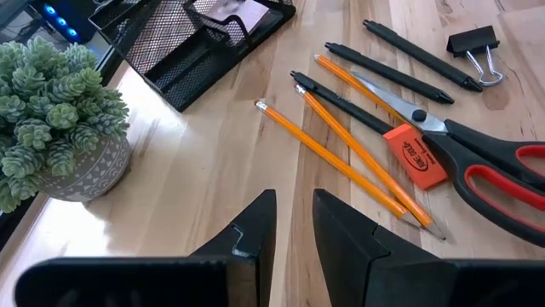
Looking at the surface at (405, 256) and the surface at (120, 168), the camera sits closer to the surface at (405, 256).
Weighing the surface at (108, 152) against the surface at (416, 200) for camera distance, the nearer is the surface at (416, 200).
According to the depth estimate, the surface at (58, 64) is twenty-five centimetres from the camera.
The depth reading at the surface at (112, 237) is twenty-six centimetres.
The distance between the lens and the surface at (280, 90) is thirty centimetres.
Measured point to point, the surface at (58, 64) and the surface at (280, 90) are twenty-one centimetres apart.
